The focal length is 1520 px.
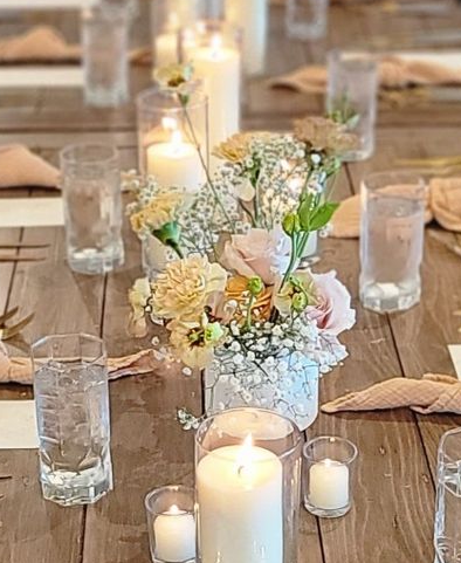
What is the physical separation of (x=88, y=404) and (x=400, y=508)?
325mm

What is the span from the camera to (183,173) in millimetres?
1948

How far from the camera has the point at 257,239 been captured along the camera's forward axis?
4.75 feet

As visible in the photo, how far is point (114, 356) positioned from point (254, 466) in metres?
0.56

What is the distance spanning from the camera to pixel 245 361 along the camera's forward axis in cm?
143

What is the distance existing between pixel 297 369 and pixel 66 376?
23 centimetres

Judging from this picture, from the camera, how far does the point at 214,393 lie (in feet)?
4.97

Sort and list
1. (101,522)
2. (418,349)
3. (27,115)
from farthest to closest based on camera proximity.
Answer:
(27,115) > (418,349) > (101,522)

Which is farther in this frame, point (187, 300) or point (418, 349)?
point (418, 349)

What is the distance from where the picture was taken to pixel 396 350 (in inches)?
70.9

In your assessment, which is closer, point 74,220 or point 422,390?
point 422,390

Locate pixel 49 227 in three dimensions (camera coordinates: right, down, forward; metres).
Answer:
(-0.26, -0.08, 2.17)

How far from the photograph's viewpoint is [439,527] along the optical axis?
1.36m

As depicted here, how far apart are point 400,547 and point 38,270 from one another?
0.79 meters

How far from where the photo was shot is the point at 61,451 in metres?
1.50

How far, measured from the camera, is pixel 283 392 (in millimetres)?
1497

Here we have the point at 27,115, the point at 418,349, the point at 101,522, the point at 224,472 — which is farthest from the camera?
the point at 27,115

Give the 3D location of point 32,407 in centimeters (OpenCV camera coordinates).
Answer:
(-22, 14, 167)

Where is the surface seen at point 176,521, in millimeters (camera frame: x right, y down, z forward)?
(-50, 220, 1390)

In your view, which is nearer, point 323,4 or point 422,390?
point 422,390

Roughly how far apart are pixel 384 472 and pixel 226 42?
40.6 inches

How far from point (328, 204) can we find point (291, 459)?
0.30 metres

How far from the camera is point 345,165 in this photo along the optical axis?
243 cm
